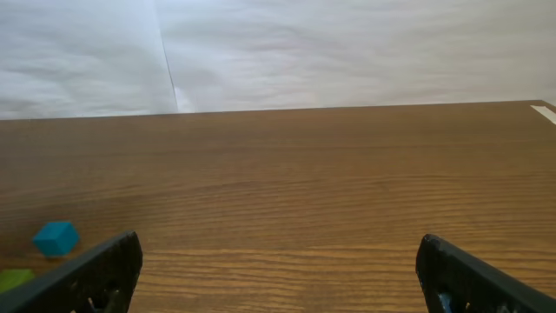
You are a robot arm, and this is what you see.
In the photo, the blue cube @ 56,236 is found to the left of the gripper.
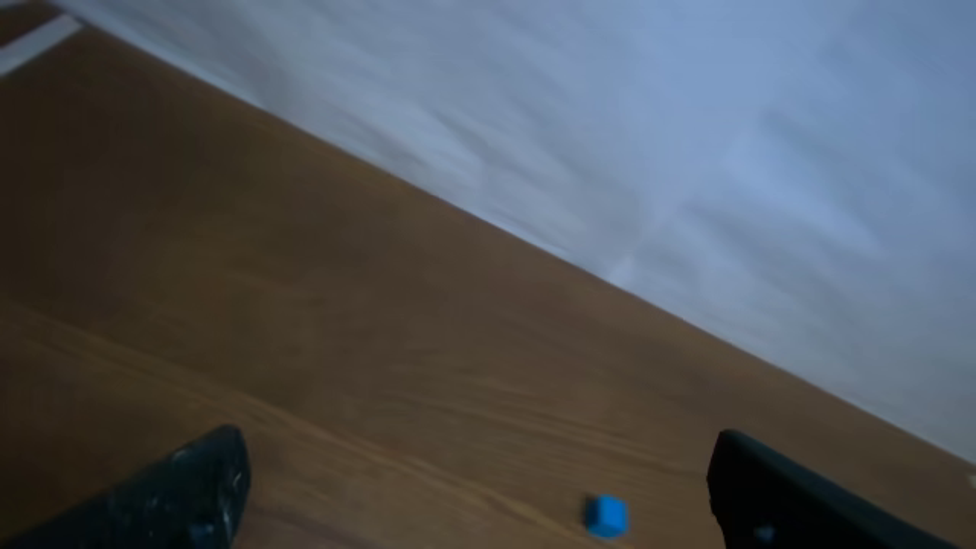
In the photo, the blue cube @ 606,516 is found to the right of the gripper.
